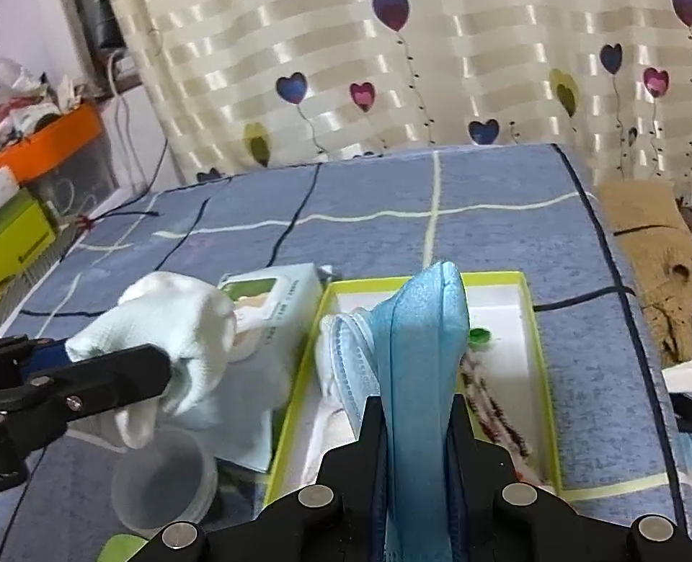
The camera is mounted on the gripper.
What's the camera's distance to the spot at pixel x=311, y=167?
I'd say 63.9 cm.
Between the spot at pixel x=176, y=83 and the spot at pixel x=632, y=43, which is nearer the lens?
Closer: the spot at pixel x=632, y=43
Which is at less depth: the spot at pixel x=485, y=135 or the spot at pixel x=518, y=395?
The spot at pixel x=518, y=395.
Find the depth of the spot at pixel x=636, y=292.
About 29.7 cm from the camera.
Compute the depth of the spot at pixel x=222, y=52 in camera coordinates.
61.0 cm, roughly.
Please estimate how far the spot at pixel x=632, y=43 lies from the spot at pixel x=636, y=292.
It comes to 43.6 cm.
